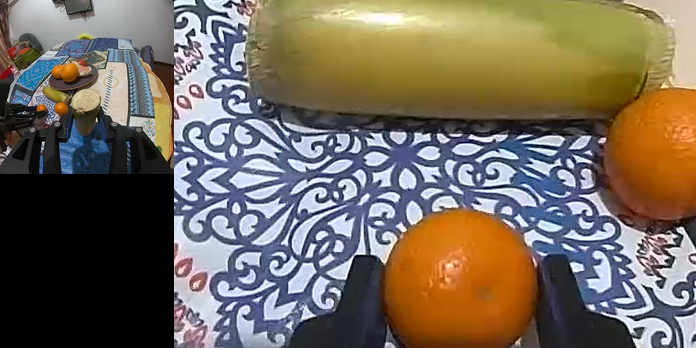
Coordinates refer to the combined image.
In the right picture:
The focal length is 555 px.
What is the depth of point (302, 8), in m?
0.131
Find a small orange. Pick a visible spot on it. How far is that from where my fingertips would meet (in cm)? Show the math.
Where the fingertips would meet: at (463, 275), depth ≈ 13.1 cm
Small orange: at (461, 284), depth ≈ 10.3 cm
Forward = object depth - fingertip depth = 10.3 - 13.1 = -2.8 cm
Right of the fingertips ≈ 0.0 cm
Down from the fingertips ≈ -0.6 cm
Distance = √(forward² + right² + down²) = √((-2.8)² + 0.0² + (-0.6)²) = 2.9 cm
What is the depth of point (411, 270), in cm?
10.6
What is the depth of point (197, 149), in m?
0.138
